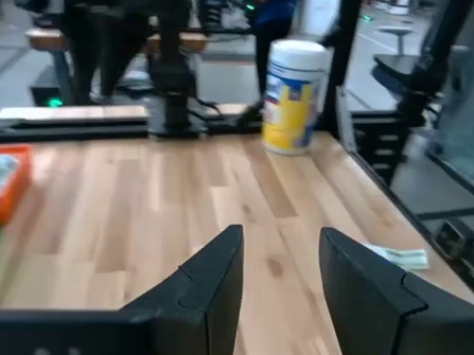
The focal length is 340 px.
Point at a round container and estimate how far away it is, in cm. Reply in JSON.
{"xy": [298, 61], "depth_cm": 61.6}
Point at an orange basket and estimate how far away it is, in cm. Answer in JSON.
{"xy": [7, 200], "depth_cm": 49.3}
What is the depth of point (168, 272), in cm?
44.8
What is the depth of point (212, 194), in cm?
59.7
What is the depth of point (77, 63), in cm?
34.5
